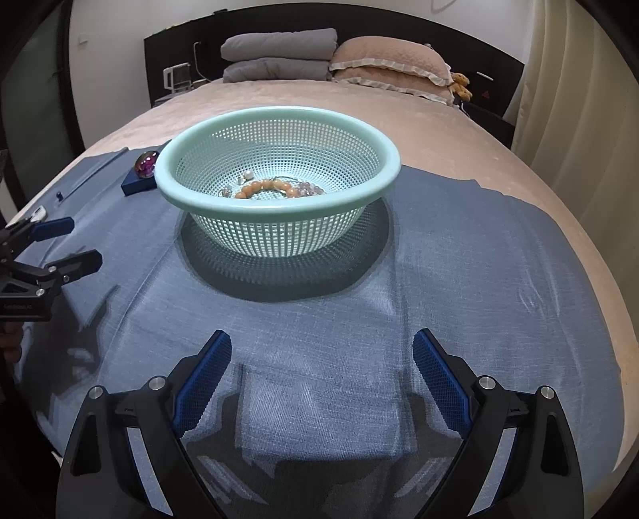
Q1. Please report the distance between the lens and the mint basket located at (376, 192). Answer 'NOT_FOUND' if you can't see it.
A1. 14.0 centimeters

Q2. Where along the depth axis is pixel (236, 92), counting from the camera?
A2. 71.7 centimeters

Q3. camera to pixel (370, 354) distance pls
A3. 14.8 centimeters

